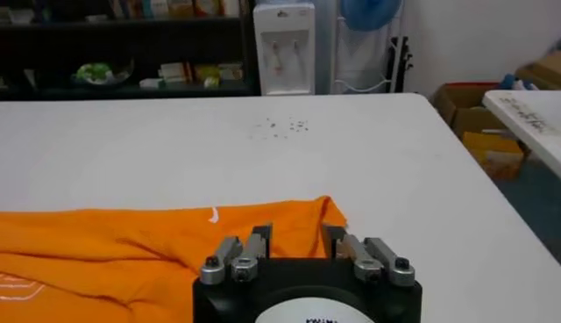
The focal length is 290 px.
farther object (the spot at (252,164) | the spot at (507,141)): the spot at (507,141)
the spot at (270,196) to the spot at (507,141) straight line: 162.7 cm
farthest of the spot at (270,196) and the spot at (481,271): the spot at (270,196)
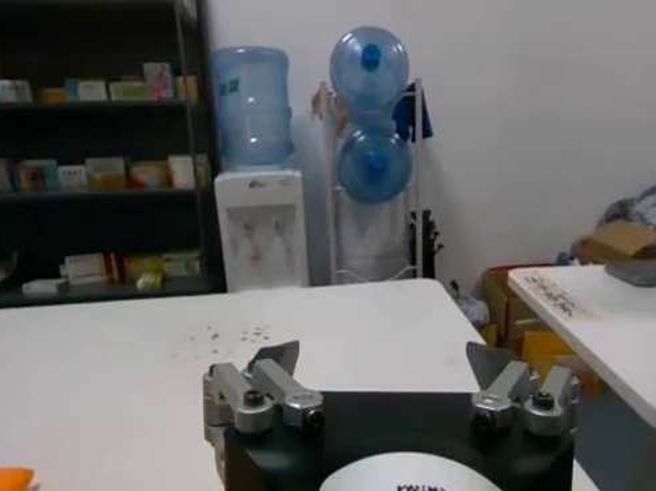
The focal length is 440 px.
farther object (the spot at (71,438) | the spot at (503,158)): the spot at (503,158)
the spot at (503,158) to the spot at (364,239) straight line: 74.5 cm
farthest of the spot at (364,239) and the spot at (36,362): the spot at (364,239)
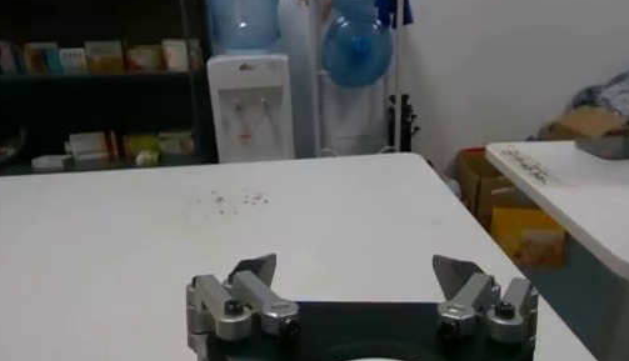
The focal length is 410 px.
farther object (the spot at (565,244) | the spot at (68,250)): the spot at (565,244)
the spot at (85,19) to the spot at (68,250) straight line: 165.3 cm
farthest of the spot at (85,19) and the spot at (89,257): the spot at (85,19)
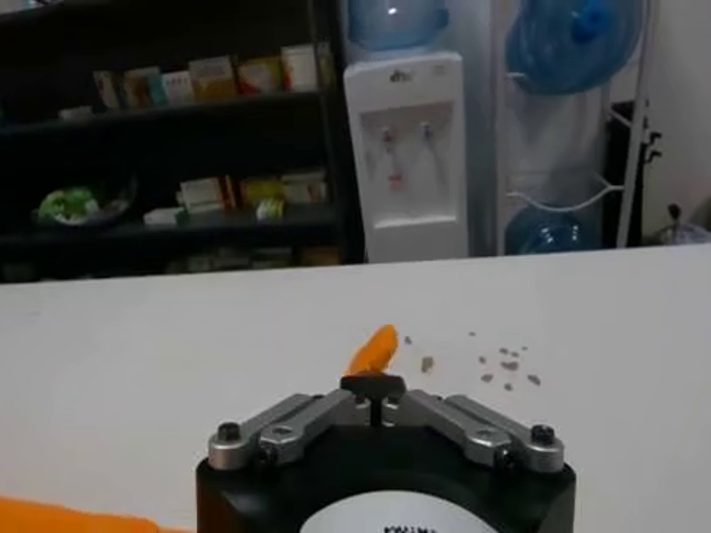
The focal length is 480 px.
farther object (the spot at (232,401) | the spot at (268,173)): the spot at (268,173)
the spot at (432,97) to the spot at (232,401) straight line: 106.0 cm
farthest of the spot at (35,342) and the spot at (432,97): the spot at (432,97)
